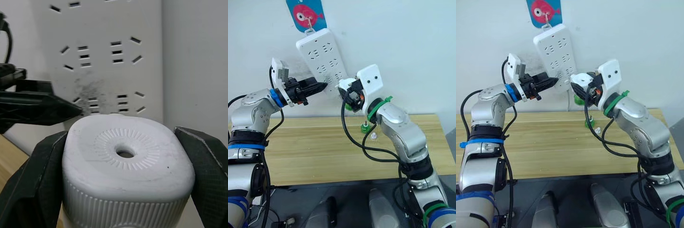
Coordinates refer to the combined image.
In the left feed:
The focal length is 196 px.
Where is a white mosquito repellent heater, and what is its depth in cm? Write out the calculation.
Location: (126, 170)
Endpoints: (62, 174), (194, 174)
Apparent size = 194 - 62 = 132 px
Real size ≈ 5.2 cm
Depth = focal length × real size / apparent size = 196 × 5.2 / 132 = 7.7 cm
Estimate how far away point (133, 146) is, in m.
0.092
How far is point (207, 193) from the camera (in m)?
0.070
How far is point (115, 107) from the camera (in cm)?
16.2
